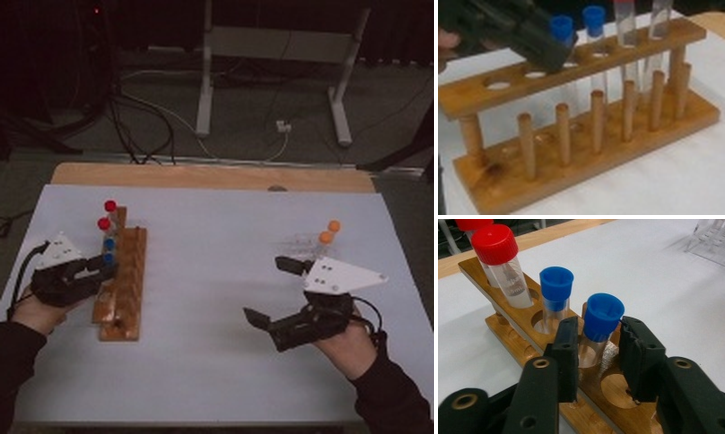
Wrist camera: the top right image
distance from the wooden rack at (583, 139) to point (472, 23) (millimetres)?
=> 136 millimetres.
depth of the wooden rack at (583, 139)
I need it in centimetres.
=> 39 centimetres.
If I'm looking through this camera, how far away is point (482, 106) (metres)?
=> 0.32 metres.
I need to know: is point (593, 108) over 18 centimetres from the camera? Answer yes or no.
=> Yes.
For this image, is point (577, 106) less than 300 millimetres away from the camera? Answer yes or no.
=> No.
